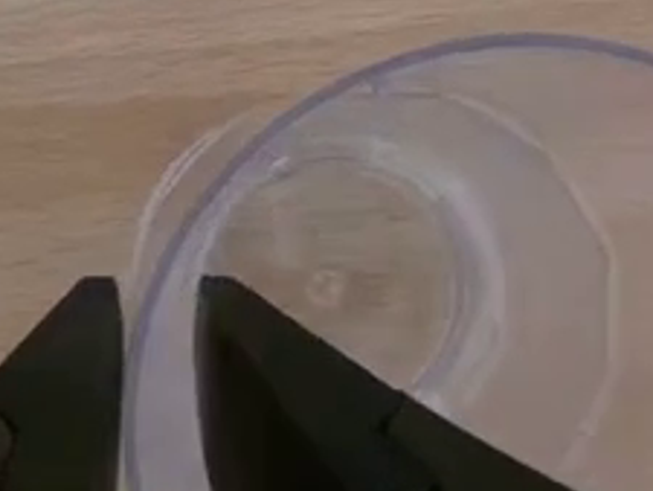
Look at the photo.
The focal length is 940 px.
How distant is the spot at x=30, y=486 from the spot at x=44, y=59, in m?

0.132

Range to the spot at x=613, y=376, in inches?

8.1

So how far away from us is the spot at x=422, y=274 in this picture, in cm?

19.8

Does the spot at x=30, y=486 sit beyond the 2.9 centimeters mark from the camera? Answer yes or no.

yes

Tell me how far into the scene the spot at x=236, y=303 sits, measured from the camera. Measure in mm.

99

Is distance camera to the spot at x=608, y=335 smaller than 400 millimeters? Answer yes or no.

yes

